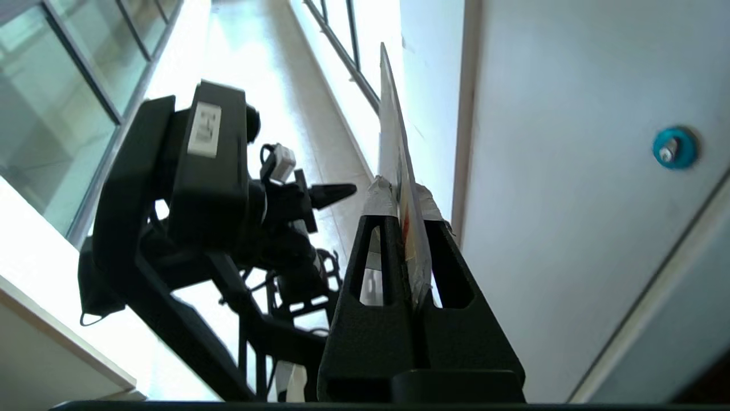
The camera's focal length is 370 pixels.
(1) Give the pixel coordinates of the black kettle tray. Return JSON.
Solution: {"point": null}
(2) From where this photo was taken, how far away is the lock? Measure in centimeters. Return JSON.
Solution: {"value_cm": 40.8}
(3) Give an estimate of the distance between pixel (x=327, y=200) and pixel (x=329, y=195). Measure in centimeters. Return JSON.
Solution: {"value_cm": 0.8}
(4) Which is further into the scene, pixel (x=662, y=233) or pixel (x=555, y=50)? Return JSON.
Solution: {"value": "pixel (x=555, y=50)"}
